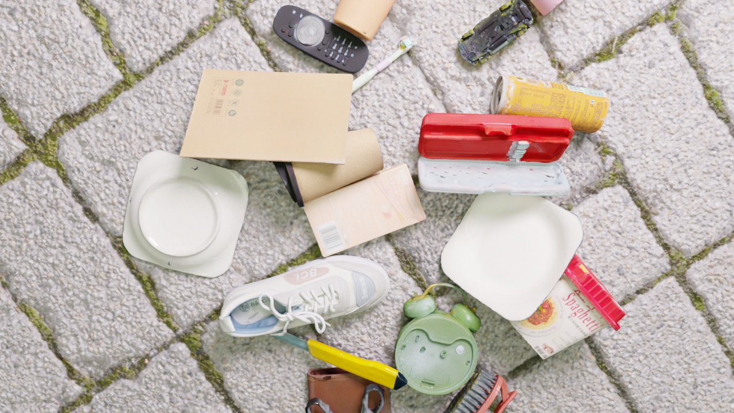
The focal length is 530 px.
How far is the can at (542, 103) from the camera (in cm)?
71.7
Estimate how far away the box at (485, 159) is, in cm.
70.2
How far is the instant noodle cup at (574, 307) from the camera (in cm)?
73.0
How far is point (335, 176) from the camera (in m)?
0.662
